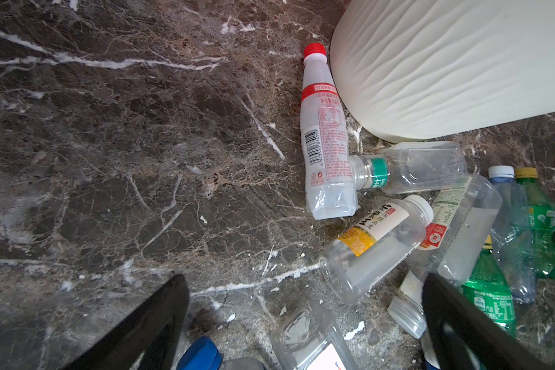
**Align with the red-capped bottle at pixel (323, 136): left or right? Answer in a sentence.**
To center on the red-capped bottle at pixel (323, 136), the arm must translate right.

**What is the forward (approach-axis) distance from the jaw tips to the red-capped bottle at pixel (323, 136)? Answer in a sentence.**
In the gripper's forward direction, the gap from the tips to the red-capped bottle at pixel (323, 136) measures 17.3 cm.

